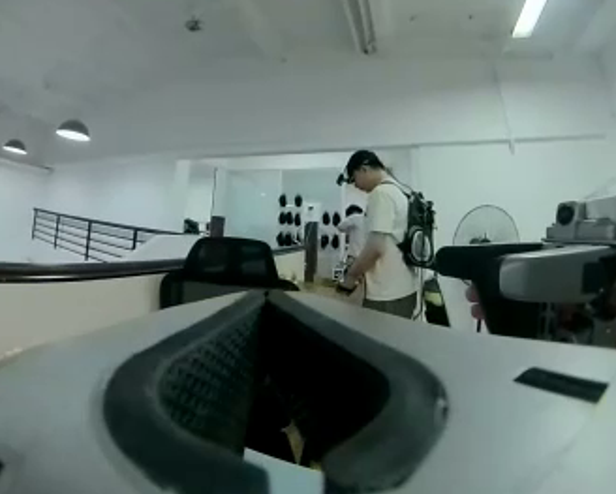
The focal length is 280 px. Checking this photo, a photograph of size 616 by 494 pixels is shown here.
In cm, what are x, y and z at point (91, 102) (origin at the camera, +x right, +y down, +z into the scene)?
(-445.2, -270.6, 419.9)

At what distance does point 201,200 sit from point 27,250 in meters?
4.90

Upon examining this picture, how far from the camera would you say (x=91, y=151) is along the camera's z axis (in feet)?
14.19

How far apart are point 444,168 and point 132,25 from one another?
4.30m

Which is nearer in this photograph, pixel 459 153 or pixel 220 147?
pixel 459 153

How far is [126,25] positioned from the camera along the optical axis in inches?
92.63

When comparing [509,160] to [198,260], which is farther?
[509,160]

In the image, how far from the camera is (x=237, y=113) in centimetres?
359.0

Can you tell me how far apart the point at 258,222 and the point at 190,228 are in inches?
52.73

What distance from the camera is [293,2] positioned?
7.755 feet

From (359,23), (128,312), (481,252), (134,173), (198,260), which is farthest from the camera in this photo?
(134,173)

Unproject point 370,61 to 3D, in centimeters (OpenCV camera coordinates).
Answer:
(90.3, -231.4, 310.7)

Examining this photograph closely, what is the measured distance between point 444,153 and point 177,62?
4.02 metres

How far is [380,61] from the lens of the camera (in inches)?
121.37

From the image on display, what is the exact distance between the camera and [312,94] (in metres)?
3.34

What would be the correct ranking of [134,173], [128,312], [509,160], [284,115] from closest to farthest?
1. [128,312]
2. [509,160]
3. [284,115]
4. [134,173]

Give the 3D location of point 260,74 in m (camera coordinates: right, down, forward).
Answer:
(-0.636, -2.419, 3.438)

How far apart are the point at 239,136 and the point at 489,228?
3216 mm

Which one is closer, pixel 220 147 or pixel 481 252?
pixel 481 252

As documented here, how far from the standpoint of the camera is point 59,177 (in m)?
4.92

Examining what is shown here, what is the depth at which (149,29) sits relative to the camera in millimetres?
2520

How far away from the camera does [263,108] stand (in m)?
3.50

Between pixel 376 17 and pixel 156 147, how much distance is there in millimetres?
3771
